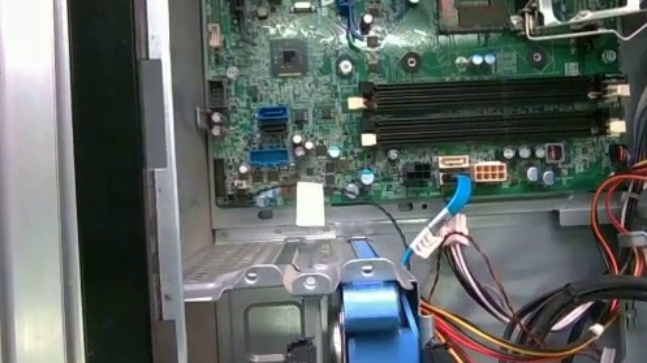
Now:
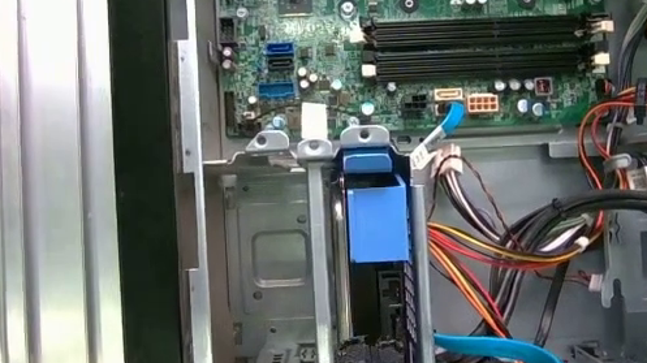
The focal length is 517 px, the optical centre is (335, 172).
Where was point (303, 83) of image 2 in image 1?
[299, 151]
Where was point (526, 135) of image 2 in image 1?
[535, 201]
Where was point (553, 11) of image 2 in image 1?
[565, 70]
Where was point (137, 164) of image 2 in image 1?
[108, 316]
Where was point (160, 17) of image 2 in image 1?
[134, 147]
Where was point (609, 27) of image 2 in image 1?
[625, 92]
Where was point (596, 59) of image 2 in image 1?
[611, 126]
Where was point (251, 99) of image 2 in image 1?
[243, 168]
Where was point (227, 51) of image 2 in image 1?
[216, 116]
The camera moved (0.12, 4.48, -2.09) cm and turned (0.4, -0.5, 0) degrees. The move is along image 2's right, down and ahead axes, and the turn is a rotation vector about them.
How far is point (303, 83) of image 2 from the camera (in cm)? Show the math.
In image 1: (299, 151)
Lens distortion: small
Corrected for the turn = (299, 151) rotated by (-0.4, 0.5, 0) degrees = (304, 155)
Shift in y = 155 − 83 = 72 px
Pixels from centre = 155 − 172 = -17 px
Depth = (focal length × move down − pixels from centre × move ahead) / shift = (517 × 4.48 − (-17) × (-2.09)) / 72 = (2316.16 − 35.53) / 72 = 2280.63 / 72 = 31.7 cm
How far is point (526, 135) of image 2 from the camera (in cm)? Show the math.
In image 1: (535, 201)
Lens distortion: small
Corrected for the turn = (535, 201) rotated by (-0.4, 0.5, 0) degrees = (540, 205)
Shift in y = 205 − 135 = 70 px
Pixels from centre = 205 − 172 = 33 px
Depth = (focal length × move down − pixels from centre × move ahead) / shift = (517 × 4.48 − 33 × (-2.09)) / 70 = (2316.16 − (-68.97)) / 70 = 2385.13 / 70 = 34.1 cm
